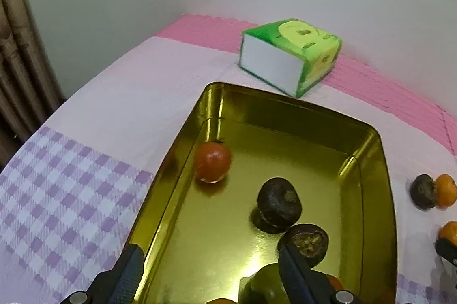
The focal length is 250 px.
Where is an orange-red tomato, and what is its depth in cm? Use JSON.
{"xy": [211, 155], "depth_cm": 20.0}
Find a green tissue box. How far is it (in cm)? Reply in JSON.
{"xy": [290, 55], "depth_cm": 25.4}
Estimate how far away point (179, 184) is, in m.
0.211
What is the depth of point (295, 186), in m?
0.217
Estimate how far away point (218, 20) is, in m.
0.428
